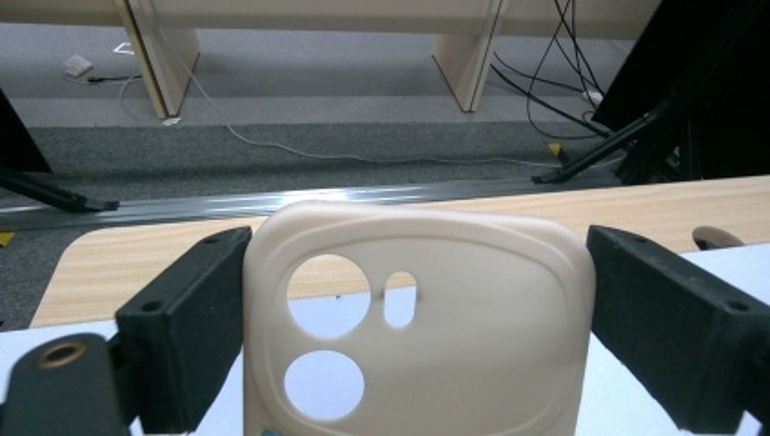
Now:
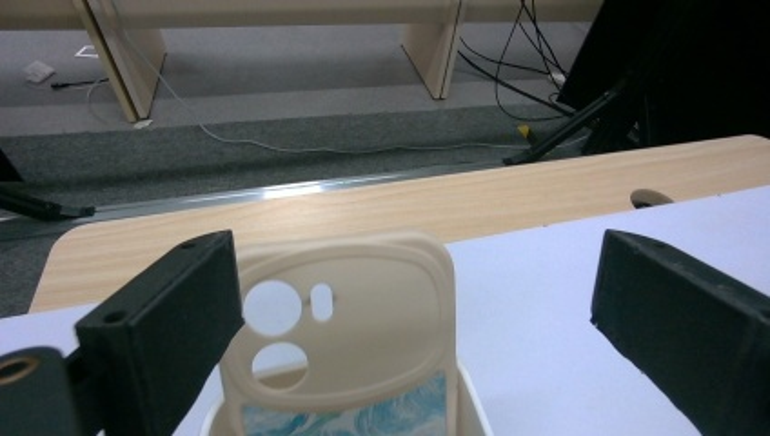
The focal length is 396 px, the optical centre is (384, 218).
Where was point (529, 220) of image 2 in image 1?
hidden
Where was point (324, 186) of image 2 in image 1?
[348, 194]
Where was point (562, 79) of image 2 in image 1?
[598, 97]
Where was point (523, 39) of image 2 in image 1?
[560, 55]
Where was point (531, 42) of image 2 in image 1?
[567, 59]
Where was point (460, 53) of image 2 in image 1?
[492, 66]
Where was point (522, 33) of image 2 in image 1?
[558, 49]
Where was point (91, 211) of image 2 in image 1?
[115, 206]
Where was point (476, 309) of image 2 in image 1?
hidden
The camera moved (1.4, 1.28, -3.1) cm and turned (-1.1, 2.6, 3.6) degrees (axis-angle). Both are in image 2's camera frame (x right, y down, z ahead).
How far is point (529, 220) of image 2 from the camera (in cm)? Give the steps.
Same point in image 1: hidden, so can't triangulate
Depth by eye ~ 37.6 cm
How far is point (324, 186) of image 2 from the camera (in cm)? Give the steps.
Same point in image 1: (348, 194)
Lens distortion: small
Without the rotation = (348, 194) rotated by (1.1, -2.6, -3.6) degrees = (328, 189)
Disparity in x = 328 - 324 = 4 px, too small to triangulate
Depth by eye ~ 126.9 cm
